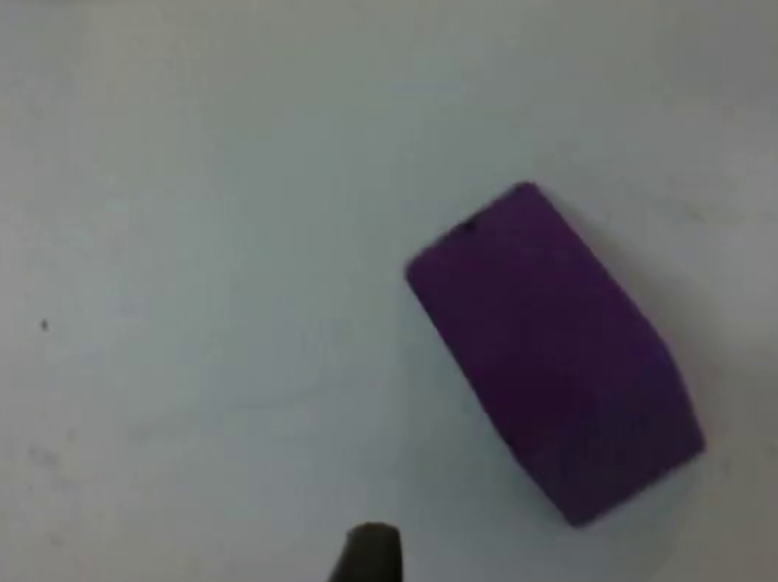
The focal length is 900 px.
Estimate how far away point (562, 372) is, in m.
0.143
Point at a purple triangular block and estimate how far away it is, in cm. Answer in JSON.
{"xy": [554, 354], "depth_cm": 14.5}
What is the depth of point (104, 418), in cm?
16.8
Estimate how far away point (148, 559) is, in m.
0.173
